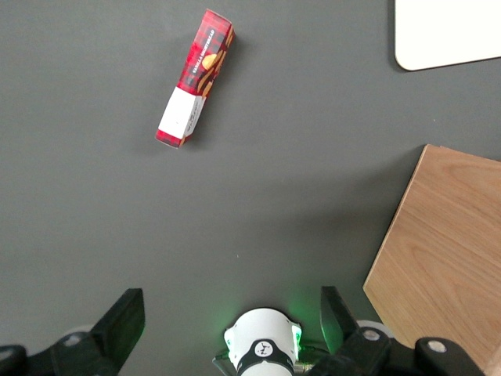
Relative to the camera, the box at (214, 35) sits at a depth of 45.2 centimetres.
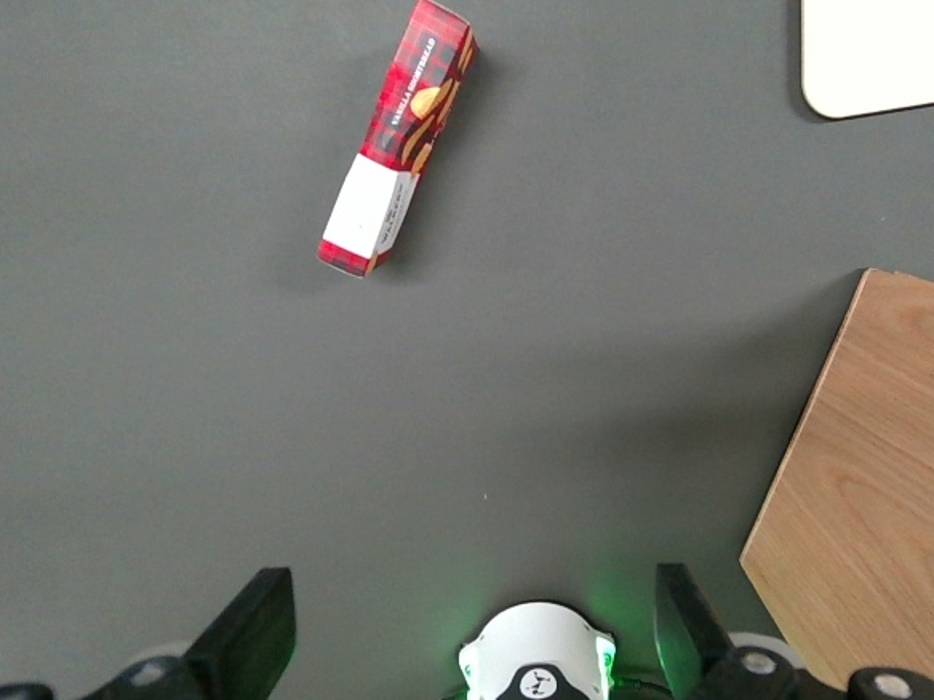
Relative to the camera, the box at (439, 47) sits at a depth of 45.6 centimetres.
